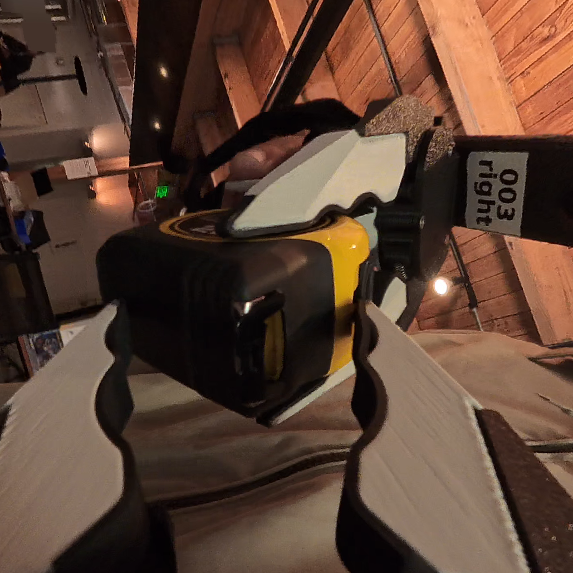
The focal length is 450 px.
farther target (the spot at pixel <474, 152>, the spot at pixel <440, 465>): spot at pixel <474, 152>
camera depth of the spot at pixel <277, 90> (centimeters): 377.6
camera depth of the spot at pixel <336, 458> (centimeters): 25.7
the spot at pixel <396, 22> distance to camera (centimeters): 318.4
true distance the spot at pixel <474, 152> to the spot at pixel <336, 458> (centimeters): 17.8
